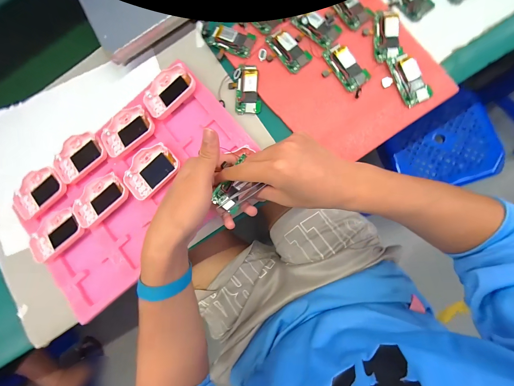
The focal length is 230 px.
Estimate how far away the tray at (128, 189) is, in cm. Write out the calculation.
Opposite edges: (37, 262), (219, 103)
Physical size ≈ 37.2 cm
Size in pixels = √((219 - 37)² + (262 - 103)²) = 242 px
Distance from the camera = focal length · physical size / size in pixels = 230 · 37.2 / 242 = 35.4 cm
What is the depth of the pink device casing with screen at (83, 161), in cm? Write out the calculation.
Opposite edges: (57, 171), (99, 139)
Physical size ≈ 8.5 cm
Size in pixels = √((99 - 57)² + (171 - 139)²) = 53 px
Distance from the camera = focal length · physical size / size in pixels = 230 · 8.5 / 53 = 36.9 cm
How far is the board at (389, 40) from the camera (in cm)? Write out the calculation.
Opposite edges: (381, 11), (385, 61)
Physical size ≈ 7.1 cm
Size in pixels = √((385 - 381)² + (61 - 11)²) = 50 px
Distance from the camera = focal length · physical size / size in pixels = 230 · 7.1 / 50 = 32.7 cm
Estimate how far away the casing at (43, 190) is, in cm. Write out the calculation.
Opposite edges: (14, 212), (59, 175)
Physical size ≈ 9.3 cm
Size in pixels = √((59 - 14)² + (212 - 175)²) = 58 px
Distance from the camera = focal length · physical size / size in pixels = 230 · 9.3 / 58 = 36.9 cm
